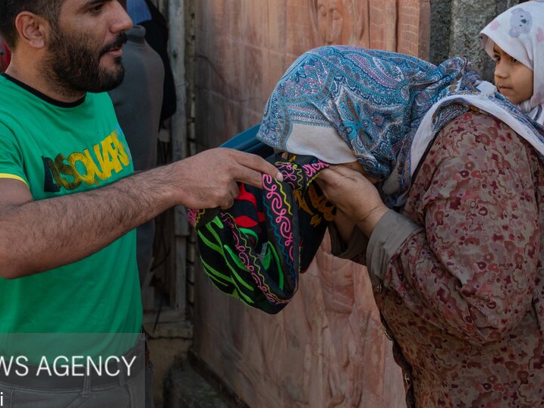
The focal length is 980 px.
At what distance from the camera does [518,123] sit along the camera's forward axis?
6.34 feet

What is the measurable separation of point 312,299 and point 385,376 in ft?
2.21

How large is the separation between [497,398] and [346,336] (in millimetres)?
1507

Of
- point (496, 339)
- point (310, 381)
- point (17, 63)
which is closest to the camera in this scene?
point (496, 339)

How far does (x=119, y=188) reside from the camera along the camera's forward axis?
6.70 ft

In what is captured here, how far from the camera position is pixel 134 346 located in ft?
8.59

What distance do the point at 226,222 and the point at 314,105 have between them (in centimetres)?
31

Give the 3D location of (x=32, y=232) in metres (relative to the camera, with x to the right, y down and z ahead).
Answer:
(-0.47, 0.06, 1.92)

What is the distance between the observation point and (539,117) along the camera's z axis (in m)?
2.63

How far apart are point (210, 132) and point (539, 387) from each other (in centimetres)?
320

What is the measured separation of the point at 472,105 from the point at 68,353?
115 cm

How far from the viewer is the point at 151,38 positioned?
4661 mm

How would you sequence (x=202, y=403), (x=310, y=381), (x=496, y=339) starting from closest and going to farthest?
1. (x=496, y=339)
2. (x=310, y=381)
3. (x=202, y=403)

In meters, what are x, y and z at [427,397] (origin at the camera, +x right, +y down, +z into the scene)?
(0.35, 0.43, 2.18)

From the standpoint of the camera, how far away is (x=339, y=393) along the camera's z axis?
11.9 feet

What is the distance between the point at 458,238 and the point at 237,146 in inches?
26.6

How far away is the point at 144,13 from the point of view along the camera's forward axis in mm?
4652

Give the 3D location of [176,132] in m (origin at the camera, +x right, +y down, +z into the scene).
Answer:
(-0.51, -0.38, 5.22)

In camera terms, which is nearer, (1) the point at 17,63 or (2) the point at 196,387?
(1) the point at 17,63

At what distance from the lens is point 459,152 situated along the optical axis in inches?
74.5

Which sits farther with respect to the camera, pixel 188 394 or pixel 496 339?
pixel 188 394

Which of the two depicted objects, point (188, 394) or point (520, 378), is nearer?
point (520, 378)

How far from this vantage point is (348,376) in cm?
354
